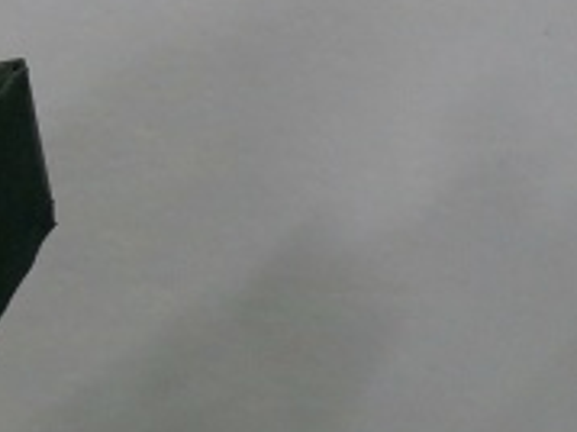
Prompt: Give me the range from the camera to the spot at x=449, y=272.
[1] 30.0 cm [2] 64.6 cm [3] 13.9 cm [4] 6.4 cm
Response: 3

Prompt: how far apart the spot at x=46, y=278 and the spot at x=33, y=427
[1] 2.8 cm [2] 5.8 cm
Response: 1

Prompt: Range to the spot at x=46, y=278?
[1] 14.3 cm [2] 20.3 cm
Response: 1

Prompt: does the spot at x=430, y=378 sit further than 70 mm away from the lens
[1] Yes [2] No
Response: 1

